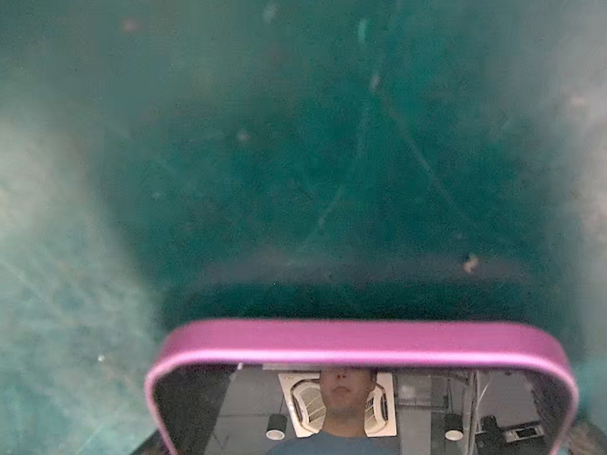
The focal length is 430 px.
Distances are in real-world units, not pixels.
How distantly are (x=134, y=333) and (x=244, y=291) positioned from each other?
23mm

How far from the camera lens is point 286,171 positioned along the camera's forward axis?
0.202ft

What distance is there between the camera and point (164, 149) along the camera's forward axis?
6.2 centimetres

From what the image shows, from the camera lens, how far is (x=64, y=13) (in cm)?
5.4

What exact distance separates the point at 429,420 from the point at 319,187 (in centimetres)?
4.4

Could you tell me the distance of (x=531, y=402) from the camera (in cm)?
6.7

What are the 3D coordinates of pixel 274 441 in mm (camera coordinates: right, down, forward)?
(-5, 37, 84)

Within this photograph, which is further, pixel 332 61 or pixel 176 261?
pixel 176 261

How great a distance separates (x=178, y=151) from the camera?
62mm

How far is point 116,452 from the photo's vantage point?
108 millimetres

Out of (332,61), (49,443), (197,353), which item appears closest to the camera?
(332,61)

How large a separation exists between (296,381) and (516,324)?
0.121 ft

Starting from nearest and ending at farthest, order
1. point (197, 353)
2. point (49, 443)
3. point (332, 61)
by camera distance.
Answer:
point (332, 61)
point (197, 353)
point (49, 443)

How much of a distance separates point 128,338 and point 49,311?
0.044 feet

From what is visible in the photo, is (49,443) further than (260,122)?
Yes

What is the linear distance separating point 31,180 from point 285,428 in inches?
2.17

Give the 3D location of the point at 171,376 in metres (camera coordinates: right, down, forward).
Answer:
(-0.020, 0.022, 0.075)

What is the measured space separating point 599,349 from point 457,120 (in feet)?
0.17

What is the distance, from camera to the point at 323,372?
0.07 m

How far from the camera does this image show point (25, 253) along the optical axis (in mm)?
77

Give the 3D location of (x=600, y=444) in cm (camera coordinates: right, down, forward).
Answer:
(5.7, 4.0, 7.7)

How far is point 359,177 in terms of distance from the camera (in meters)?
0.06

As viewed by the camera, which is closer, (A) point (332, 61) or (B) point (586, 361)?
(A) point (332, 61)
